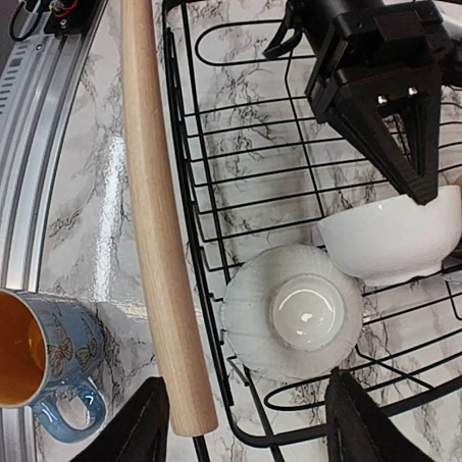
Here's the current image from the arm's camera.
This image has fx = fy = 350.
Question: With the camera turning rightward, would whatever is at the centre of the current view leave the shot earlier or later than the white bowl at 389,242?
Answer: earlier

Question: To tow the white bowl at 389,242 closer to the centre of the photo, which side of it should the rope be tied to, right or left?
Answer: left

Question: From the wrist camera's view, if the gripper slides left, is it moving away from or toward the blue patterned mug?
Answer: toward

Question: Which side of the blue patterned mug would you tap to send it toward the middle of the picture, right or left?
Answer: left

